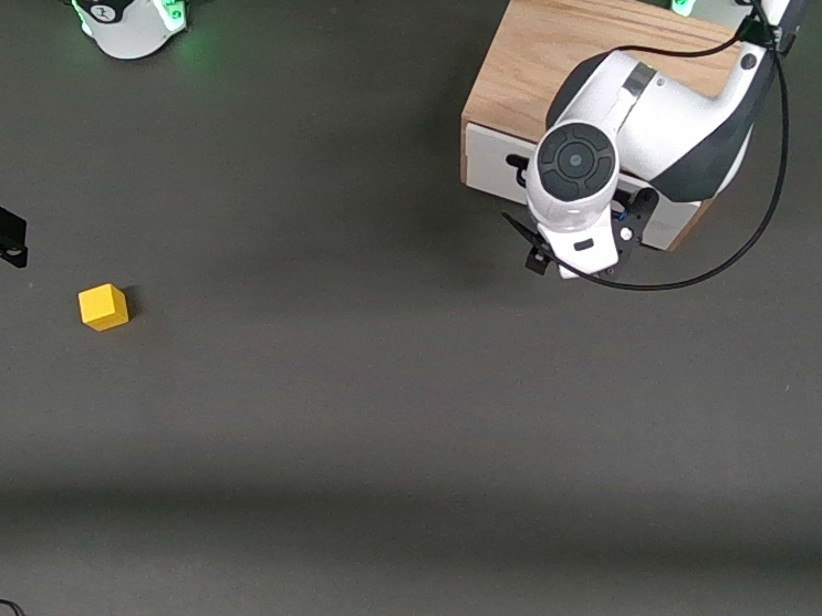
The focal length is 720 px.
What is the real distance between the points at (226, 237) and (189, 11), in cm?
45.1
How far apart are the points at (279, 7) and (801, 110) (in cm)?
90.3
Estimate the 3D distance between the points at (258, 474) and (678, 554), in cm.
57.8
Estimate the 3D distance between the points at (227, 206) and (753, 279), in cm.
82.1
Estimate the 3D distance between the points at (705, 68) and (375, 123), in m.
0.511
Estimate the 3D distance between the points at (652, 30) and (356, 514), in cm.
77.7
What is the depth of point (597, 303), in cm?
107.7
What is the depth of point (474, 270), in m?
1.107
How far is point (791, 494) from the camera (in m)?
0.971
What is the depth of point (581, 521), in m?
0.972
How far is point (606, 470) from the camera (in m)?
0.993
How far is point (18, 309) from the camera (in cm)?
110.9
